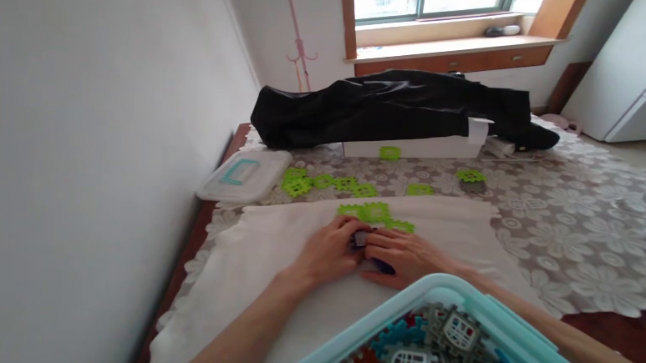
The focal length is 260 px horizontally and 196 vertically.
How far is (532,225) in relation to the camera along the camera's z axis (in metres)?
0.49

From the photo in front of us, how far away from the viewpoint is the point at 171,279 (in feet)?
1.64

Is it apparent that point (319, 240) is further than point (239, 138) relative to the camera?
No

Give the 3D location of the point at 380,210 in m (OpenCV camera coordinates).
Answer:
(0.116, 0.077, 0.540)

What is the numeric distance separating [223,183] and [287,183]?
166 millimetres

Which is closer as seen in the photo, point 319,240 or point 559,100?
point 319,240

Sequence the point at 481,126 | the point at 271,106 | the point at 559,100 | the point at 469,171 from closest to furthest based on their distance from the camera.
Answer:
1. the point at 481,126
2. the point at 469,171
3. the point at 271,106
4. the point at 559,100

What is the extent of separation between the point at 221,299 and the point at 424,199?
1.424ft

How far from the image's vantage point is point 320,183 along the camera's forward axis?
64.4 cm

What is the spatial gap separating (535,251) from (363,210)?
0.30 m

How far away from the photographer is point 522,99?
1.861ft

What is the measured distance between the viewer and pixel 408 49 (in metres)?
1.87

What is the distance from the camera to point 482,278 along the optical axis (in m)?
0.39

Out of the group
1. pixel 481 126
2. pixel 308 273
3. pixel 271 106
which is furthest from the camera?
pixel 271 106

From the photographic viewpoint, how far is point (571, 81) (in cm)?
202.2

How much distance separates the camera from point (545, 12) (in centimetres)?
169.7

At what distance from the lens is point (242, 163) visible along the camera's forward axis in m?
0.74

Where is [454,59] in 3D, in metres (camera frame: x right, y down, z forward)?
(0.988, -1.215, 1.828)

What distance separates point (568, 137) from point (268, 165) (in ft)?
2.85

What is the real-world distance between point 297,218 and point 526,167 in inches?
22.40

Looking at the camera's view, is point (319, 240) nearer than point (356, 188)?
Yes

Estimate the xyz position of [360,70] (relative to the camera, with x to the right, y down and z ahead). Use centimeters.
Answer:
(27.1, -107.6, 182.6)

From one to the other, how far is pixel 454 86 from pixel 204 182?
2.334 ft
